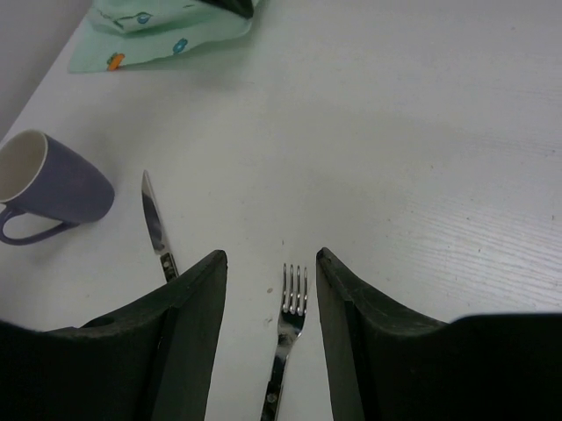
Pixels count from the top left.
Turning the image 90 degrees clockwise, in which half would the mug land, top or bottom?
top
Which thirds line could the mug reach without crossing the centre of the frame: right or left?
left
